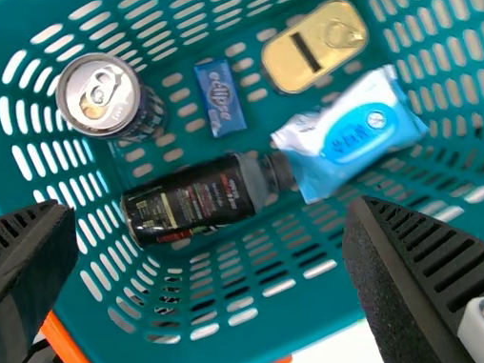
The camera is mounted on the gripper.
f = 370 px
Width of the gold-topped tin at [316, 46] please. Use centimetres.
I'd estimate 5.6 cm.

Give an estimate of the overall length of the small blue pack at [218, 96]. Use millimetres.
About 73 mm, I think.

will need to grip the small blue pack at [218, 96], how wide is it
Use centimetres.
Around 3.5 cm, I'd say.

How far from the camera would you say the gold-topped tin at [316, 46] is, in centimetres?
Roughly 34.8 cm.

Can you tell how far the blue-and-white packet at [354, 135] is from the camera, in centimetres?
Roughly 35.3 cm from the viewpoint.

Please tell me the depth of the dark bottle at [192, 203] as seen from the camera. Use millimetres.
Roughly 336 mm from the viewpoint.

